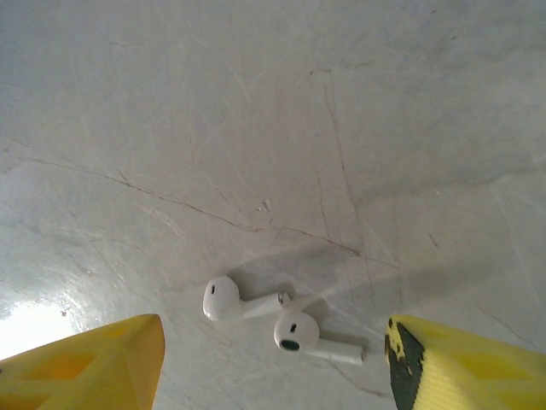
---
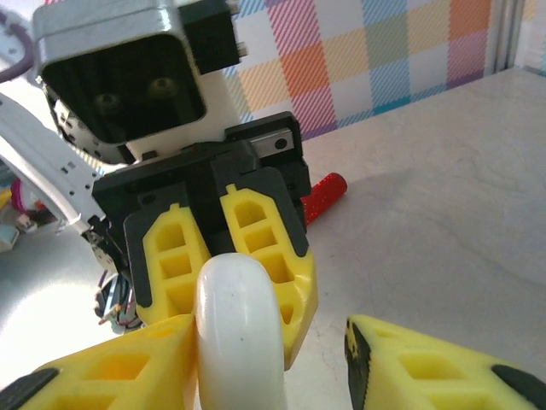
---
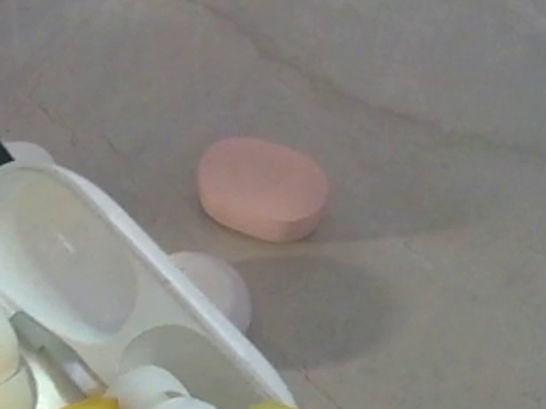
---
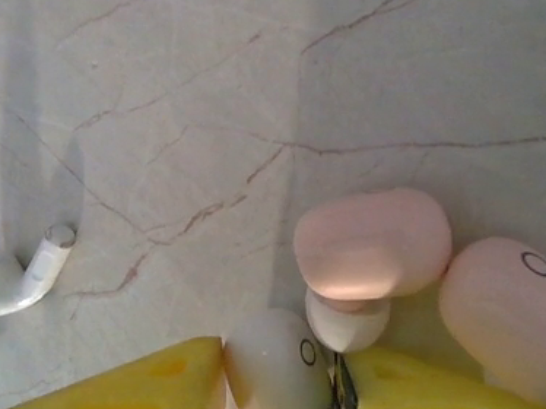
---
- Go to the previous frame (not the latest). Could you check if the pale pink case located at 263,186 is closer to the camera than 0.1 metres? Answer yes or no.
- no
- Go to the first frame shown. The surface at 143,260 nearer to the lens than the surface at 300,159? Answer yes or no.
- no
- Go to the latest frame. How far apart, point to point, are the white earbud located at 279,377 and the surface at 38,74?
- Looks like 0.077 metres.
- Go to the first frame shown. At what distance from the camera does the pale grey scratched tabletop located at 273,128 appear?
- I'd say 0.111 metres.
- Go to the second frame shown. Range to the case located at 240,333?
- 0.075 metres, roughly.
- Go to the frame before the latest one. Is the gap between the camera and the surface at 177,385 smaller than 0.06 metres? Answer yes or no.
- no
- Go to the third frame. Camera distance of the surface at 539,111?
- I'd estimate 0.404 metres.
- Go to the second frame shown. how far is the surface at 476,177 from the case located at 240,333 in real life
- Approximately 0.519 metres.
